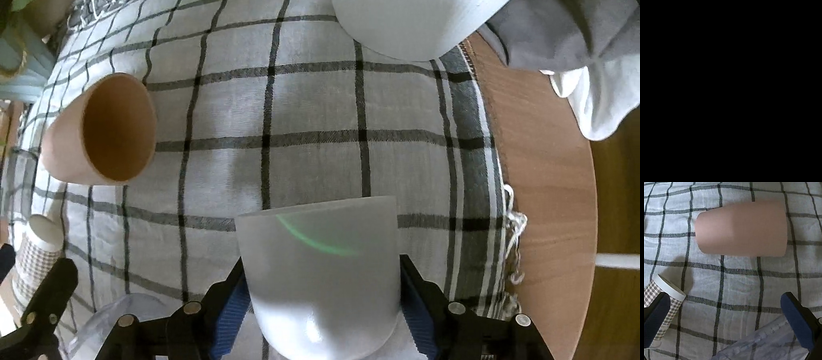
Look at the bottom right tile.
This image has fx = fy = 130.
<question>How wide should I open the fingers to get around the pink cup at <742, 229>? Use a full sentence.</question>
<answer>The span of the pink cup at <742, 229> from edge to edge is 6.9 cm.</answer>
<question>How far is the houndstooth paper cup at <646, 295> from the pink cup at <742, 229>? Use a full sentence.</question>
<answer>The houndstooth paper cup at <646, 295> and the pink cup at <742, 229> sit about 14.4 cm from each other.</answer>
